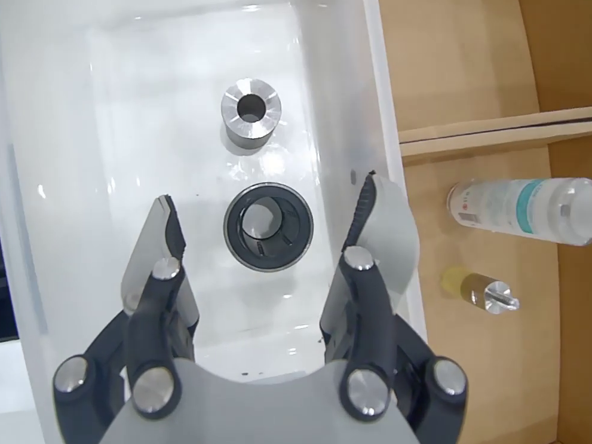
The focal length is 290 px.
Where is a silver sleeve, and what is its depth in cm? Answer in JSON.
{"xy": [250, 112], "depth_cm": 18.9}
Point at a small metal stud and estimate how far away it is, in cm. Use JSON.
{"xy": [490, 298], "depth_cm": 20.1}
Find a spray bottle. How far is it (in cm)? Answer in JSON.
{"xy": [527, 213], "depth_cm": 16.8}
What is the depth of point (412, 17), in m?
0.237
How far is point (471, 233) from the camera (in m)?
0.247
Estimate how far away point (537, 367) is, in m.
0.257
